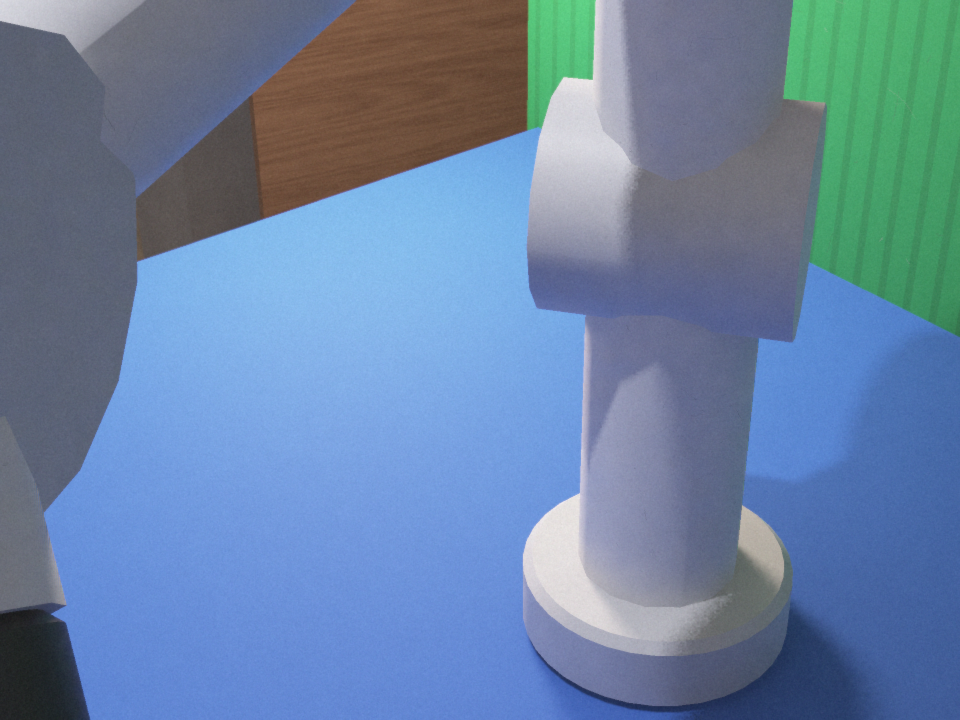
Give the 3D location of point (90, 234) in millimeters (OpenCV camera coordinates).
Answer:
(-69, -22, 272)

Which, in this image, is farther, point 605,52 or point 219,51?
point 605,52

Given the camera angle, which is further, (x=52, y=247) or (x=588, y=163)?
(x=588, y=163)

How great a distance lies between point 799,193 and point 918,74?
1.144 feet

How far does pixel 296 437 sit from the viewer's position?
30.91 inches

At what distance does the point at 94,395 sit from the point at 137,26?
0.219ft

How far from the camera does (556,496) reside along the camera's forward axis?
741 millimetres

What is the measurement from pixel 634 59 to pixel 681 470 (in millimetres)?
163

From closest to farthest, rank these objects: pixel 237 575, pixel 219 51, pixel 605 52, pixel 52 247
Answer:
pixel 52 247 < pixel 219 51 < pixel 605 52 < pixel 237 575

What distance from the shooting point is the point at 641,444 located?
58.2cm

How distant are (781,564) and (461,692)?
0.143m

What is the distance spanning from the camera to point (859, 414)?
0.797 m

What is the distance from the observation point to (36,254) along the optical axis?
10.04 inches

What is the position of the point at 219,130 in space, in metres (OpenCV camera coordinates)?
(-0.416, -0.367, 2.466)

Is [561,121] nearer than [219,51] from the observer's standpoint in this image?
No

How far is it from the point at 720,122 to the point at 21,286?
0.308 m

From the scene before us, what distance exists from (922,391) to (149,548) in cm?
40.6

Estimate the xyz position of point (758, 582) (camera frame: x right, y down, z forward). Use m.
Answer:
(0.114, 0.091, 0.634)

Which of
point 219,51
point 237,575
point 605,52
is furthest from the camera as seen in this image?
point 237,575

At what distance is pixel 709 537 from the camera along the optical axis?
1.995 feet

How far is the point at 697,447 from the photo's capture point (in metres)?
0.580

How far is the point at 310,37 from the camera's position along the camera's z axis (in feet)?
1.070

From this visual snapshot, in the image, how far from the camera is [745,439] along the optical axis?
0.598 m
